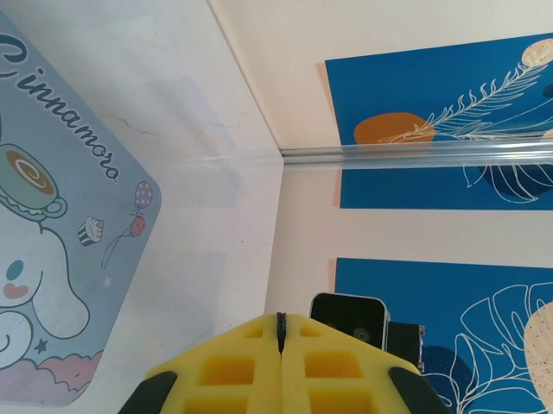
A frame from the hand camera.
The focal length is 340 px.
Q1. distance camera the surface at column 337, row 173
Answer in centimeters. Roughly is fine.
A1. 79 centimeters

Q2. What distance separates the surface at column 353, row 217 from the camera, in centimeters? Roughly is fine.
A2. 74 centimeters

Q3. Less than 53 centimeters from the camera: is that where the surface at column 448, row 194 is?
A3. nope

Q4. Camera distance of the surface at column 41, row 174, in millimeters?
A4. 145 millimeters

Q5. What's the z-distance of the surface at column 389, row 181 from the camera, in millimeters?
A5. 751 millimeters

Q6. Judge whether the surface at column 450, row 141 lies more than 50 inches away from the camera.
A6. nope

